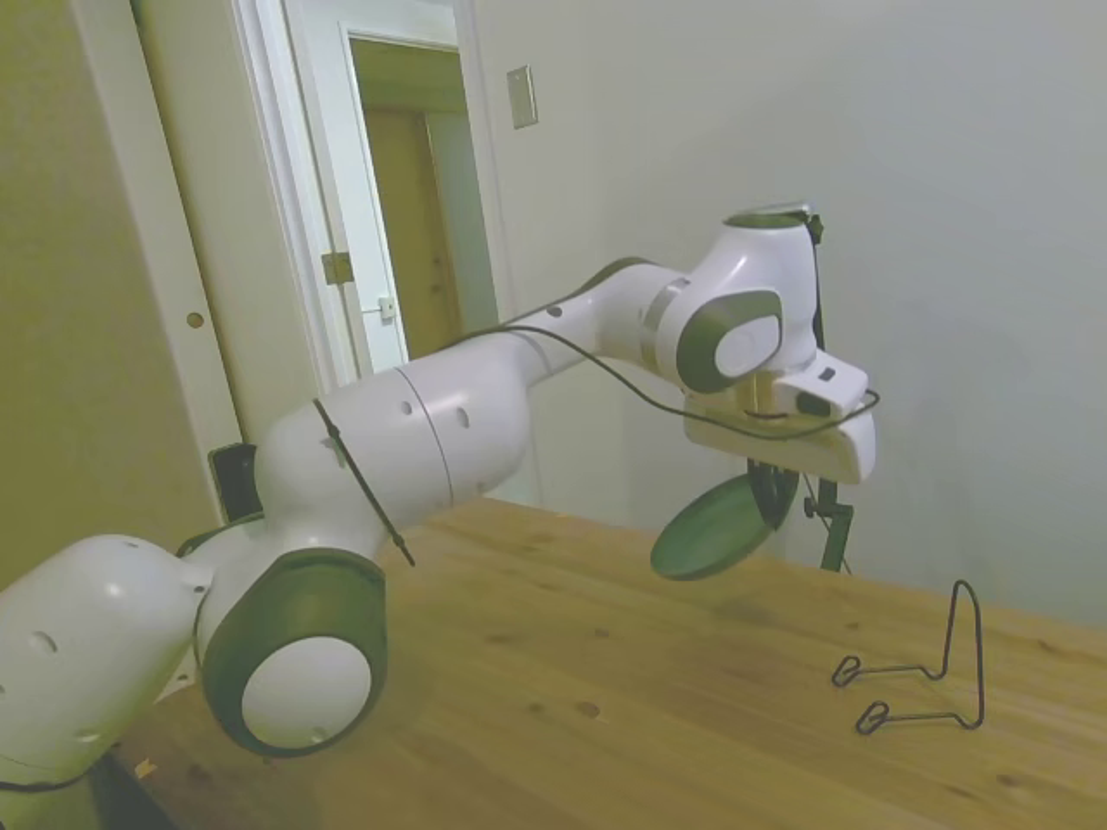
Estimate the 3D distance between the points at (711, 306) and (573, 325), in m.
0.131
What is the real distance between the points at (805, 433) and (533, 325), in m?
0.284
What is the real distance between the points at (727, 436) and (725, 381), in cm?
17.4
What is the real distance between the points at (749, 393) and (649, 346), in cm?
12.7
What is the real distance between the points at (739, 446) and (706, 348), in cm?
20.9
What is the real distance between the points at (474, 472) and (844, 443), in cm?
36.1
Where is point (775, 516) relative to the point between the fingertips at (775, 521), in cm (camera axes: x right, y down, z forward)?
-0.6, -0.8, -1.8
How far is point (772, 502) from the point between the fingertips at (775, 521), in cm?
2.9
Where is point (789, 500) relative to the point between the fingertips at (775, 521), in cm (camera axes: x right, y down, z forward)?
0.7, -2.6, -2.5
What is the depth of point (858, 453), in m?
0.618
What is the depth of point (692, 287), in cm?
55.6
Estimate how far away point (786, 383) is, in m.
0.615
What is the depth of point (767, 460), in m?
0.709
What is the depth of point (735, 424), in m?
0.702
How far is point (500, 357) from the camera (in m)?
0.490
